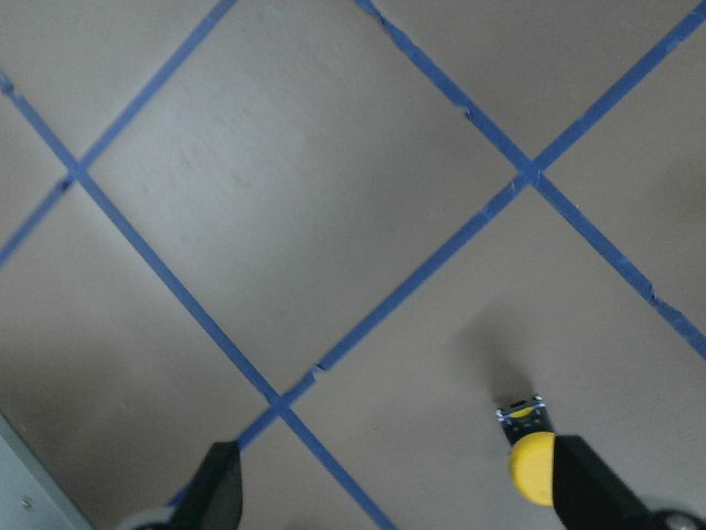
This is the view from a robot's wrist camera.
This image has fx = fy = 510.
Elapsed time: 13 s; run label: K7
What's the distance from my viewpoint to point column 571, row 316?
Roughly 33.4 centimetres.
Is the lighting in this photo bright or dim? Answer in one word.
Dim
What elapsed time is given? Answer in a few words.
13 s
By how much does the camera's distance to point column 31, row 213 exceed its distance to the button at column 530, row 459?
Roughly 11.5 centimetres.
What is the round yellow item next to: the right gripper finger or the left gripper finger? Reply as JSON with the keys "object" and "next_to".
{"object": "round yellow item", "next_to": "right gripper finger"}
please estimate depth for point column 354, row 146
Roughly 35.9 centimetres.
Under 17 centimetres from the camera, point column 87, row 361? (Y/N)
N.
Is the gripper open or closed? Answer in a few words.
The gripper is open.
